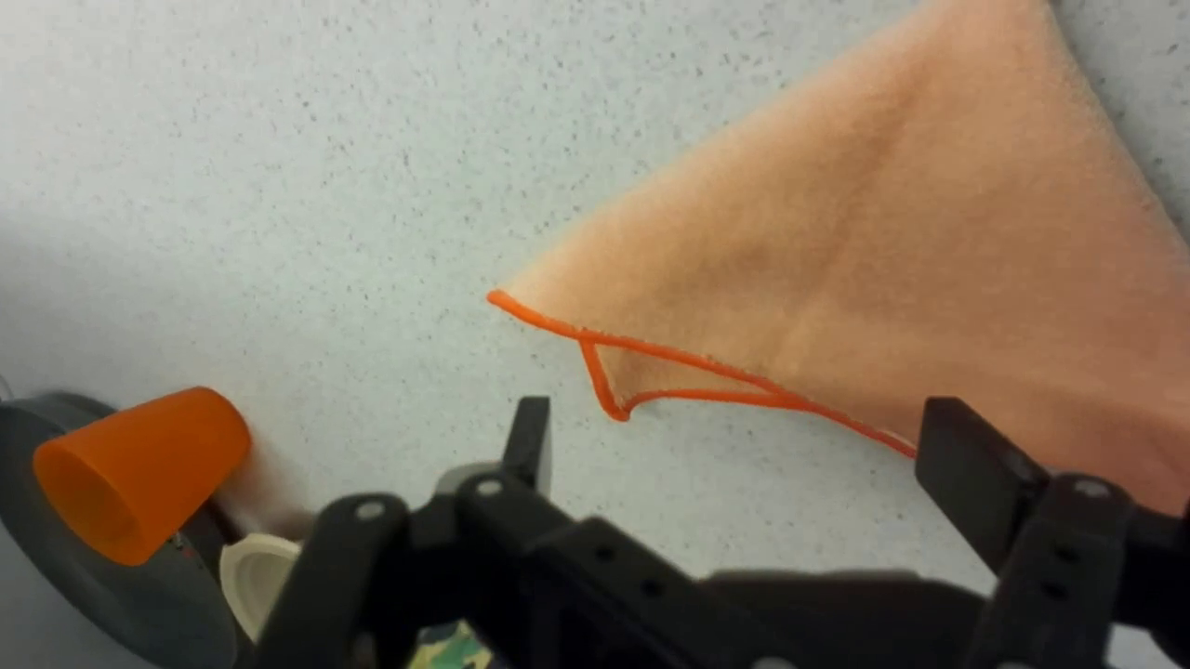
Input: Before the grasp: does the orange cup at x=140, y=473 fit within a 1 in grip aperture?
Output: No.
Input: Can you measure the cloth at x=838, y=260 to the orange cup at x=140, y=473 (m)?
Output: 0.343 m.
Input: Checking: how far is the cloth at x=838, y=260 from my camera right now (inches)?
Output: 8.2 in.
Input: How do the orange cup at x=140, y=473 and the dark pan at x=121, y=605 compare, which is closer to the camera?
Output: The orange cup.
